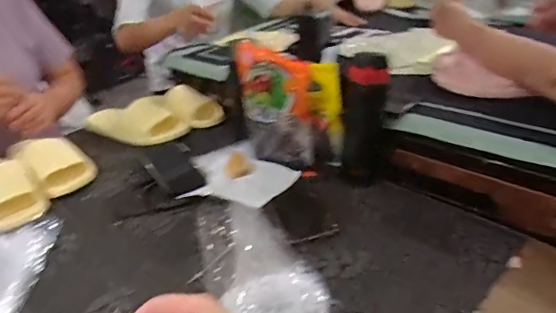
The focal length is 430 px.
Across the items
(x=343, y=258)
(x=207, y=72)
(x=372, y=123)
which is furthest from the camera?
(x=207, y=72)

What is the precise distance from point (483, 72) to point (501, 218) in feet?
0.83

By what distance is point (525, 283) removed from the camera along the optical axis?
0.52 m

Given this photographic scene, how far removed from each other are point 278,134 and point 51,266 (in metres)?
0.41

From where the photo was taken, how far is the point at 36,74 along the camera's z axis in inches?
39.06

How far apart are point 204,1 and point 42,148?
0.91 metres

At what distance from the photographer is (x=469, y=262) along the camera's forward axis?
1.821ft

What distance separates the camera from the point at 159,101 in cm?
99.1

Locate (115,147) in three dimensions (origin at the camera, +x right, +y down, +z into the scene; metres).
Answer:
(-0.351, -0.018, 0.914)

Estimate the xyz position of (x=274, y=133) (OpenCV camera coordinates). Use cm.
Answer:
(-0.7, -4.0, 75.9)

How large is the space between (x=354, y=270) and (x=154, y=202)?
0.34m

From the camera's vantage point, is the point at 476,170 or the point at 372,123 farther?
the point at 372,123

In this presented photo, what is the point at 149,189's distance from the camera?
0.71 metres

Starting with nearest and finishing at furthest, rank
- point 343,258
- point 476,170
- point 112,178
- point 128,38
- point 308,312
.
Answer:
1. point 308,312
2. point 343,258
3. point 476,170
4. point 112,178
5. point 128,38

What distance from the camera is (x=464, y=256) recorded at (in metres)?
0.56

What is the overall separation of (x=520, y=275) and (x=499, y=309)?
0.228 ft

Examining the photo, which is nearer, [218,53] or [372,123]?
[372,123]

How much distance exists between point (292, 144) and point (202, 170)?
0.572 ft

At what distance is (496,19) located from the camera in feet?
3.66

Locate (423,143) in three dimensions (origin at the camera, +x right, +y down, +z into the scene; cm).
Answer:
(22.5, -2.1, 66.5)

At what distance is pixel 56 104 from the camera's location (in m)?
0.93

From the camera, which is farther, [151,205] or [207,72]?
[207,72]

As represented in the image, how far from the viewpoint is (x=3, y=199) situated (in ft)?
2.32
